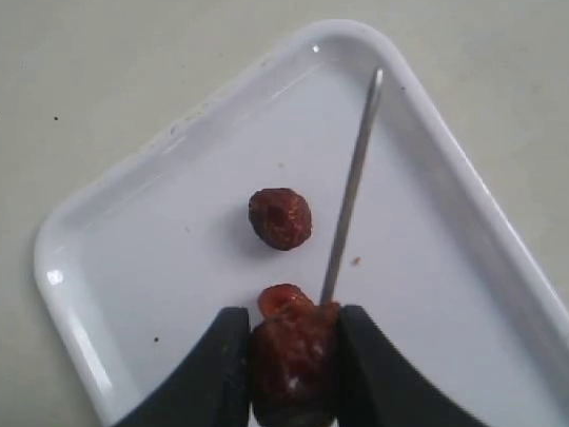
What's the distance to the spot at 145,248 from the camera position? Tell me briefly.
Depth: 24.2 cm.
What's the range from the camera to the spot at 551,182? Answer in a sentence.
That's 18.9 cm.
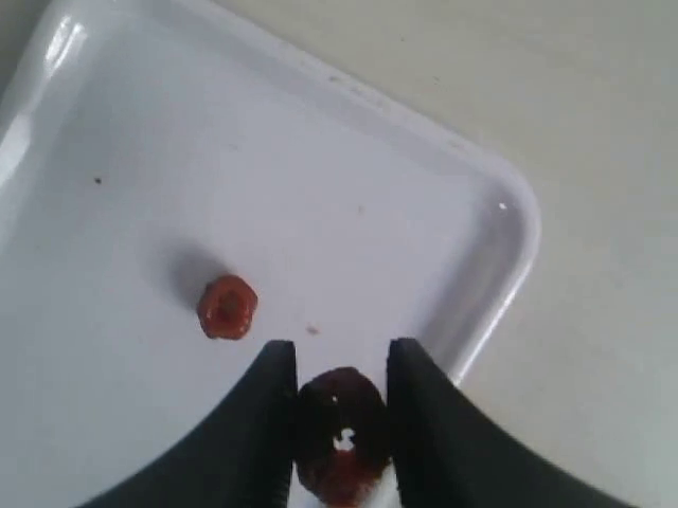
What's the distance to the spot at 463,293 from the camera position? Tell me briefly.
Depth: 19.8 cm.
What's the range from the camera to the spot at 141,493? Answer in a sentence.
That's 6.3 cm.
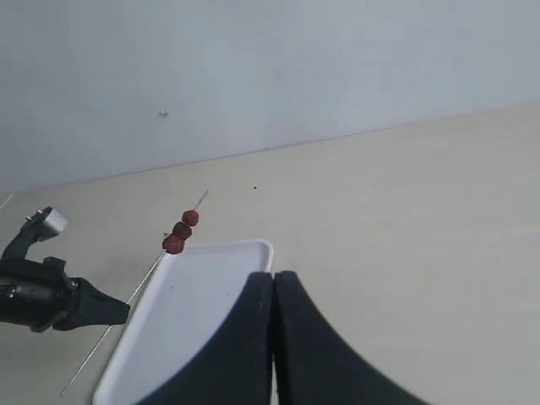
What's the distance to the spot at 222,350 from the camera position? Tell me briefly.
Depth: 7.8 cm.
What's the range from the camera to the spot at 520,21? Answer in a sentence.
That's 58.3 cm.
